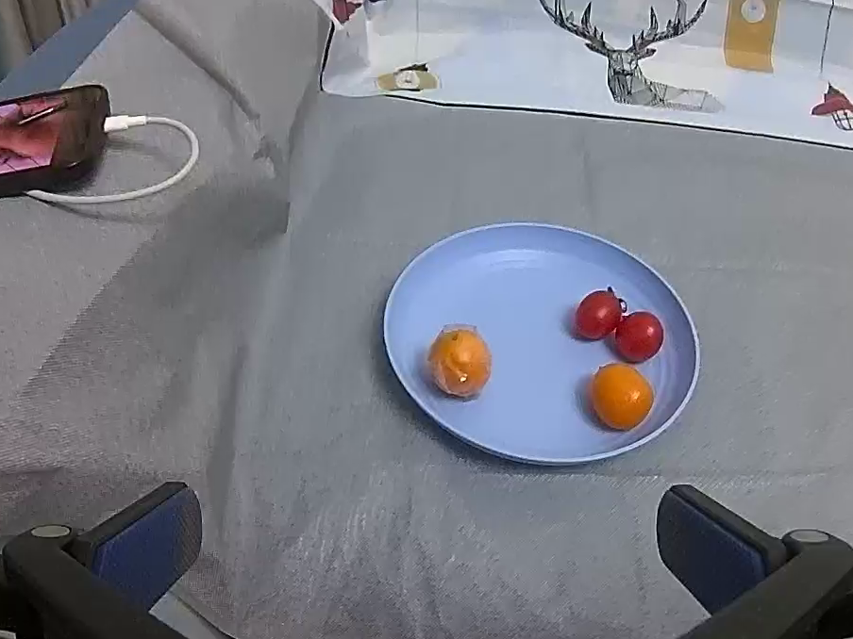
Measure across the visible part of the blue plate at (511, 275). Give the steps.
True size ~ 19.6 cm
Edge pixels: (384, 305), (697, 384)
Size in the image = sqrt((697 - 384)**2 + (384 - 305)**2) = 323 px
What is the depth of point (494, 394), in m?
0.411
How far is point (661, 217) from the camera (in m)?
0.540
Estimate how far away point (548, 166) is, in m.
0.583
